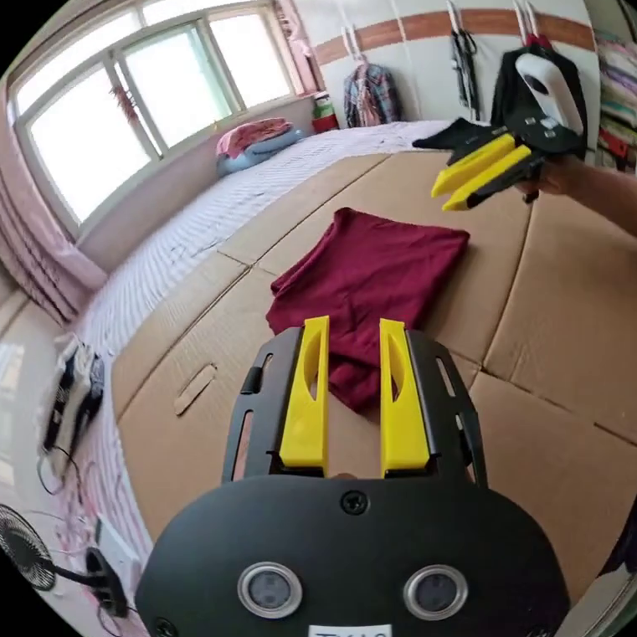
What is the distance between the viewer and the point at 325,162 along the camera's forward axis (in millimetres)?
1116

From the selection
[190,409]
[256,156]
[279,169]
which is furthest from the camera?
[256,156]

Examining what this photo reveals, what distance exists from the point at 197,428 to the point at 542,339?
54.3 cm

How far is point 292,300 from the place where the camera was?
1.292ft

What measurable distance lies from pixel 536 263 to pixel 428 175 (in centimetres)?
46.2

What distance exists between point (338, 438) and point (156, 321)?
69.2cm

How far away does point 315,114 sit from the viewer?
2.506 metres

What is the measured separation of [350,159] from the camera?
932 mm

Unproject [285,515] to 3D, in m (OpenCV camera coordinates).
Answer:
(-0.010, 0.046, 0.044)

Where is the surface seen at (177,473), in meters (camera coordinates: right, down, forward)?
(-0.251, 0.259, 0.315)

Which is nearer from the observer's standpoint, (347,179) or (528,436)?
(528,436)

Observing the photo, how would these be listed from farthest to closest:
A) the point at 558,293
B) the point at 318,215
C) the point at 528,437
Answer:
the point at 318,215 → the point at 558,293 → the point at 528,437

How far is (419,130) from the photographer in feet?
3.448

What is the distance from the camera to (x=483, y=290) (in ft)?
0.977

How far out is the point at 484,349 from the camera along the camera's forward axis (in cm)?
25.0

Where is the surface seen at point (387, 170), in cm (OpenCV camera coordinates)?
(22.9, -52.1, 70.6)

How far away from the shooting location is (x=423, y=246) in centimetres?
37.8

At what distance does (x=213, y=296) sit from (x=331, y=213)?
393mm

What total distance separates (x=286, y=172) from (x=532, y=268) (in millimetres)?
1351

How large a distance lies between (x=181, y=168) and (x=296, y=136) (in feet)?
3.932

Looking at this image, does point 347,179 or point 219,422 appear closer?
point 219,422

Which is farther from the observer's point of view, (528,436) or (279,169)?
(279,169)

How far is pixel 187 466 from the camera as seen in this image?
0.316 meters
